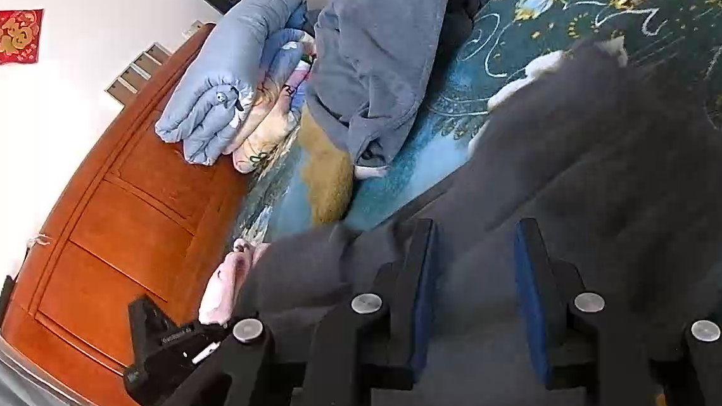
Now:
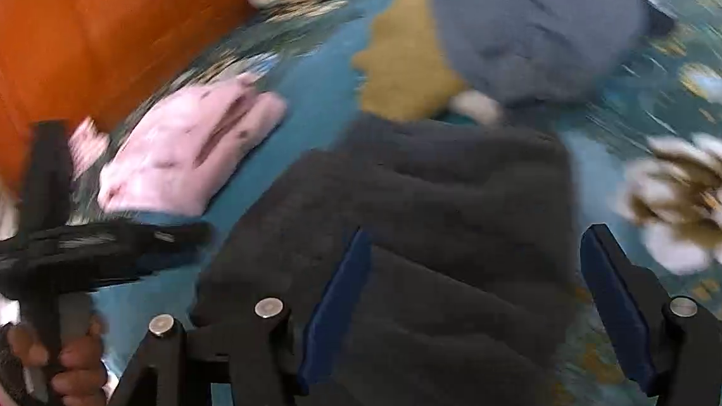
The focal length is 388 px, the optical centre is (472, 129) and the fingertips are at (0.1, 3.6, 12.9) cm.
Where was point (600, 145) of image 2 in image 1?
[450, 136]
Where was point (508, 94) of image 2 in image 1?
[355, 152]
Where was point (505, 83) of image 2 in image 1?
[349, 144]
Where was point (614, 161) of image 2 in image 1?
[461, 144]
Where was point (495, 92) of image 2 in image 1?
[347, 154]
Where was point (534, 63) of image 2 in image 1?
[363, 113]
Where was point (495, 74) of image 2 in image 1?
[348, 139]
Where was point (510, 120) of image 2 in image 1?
[385, 160]
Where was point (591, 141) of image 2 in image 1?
[444, 137]
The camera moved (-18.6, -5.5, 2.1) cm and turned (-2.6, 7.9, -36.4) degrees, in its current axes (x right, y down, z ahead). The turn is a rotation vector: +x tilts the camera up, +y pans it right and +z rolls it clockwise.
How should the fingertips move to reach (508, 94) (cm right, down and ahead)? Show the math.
Same point in image 1: (355, 152)
Lens distortion: small
With the camera's turn undone = (355, 152) rotated by (2.6, -7.9, 36.4) degrees = (312, 41)
Parallax in x = 312 - 508 = -196 px
Pixels from centre = 312 - 472 = -160 px
Depth = (focal length * move right - pixels from centre * move ahead) / parallax = (388 * (-18.6) - (-160) * 2.1) / (-196) = (-7216.8 - (-336)) / (-196) = -6880.8 / (-196) = 35.1 cm
Right of the camera = (x - centre x) * depth / focal length = (508 - 472) * 35.1 / 388 = 3.3 cm
Down from the camera = (y - centre y) * depth / focal length = (94 - 129) * 35.1 / 388 = -3.2 cm
From the fingertips = (right, down, depth) - fingertips = (3.3, -3.2, 35.1) - (0.1, 3.6, 12.9) = (3.2, -6.8, 22.2) cm
Between the fingers? no
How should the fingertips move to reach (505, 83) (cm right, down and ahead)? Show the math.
Same point in image 1: (349, 144)
Lens distortion: small
With the camera's turn undone = (349, 144) rotated by (2.6, -7.9, 36.4) degrees = (312, 30)
Parallax in x = 312 - 505 = -193 px
Pixels from centre = 312 - 472 = -160 px
Depth = (focal length * move right - pixels from centre * move ahead) / parallax = (388 * (-18.6) - (-160) * 2.1) / (-193) = (-7216.8 - (-336)) / (-193) = -6880.8 / (-193) = 35.7 cm
Right of the camera = (x - centre x) * depth / focal length = (505 - 472) * 35.7 / 388 = 3.0 cm
Down from the camera = (y - centre y) * depth / focal length = (83 - 129) * 35.7 / 388 = -4.2 cm
From the fingertips = (right, down, depth) - fingertips = (3.0, -4.2, 35.7) - (0.1, 3.6, 12.9) = (2.9, -7.8, 22.8) cm
Between the fingers? no
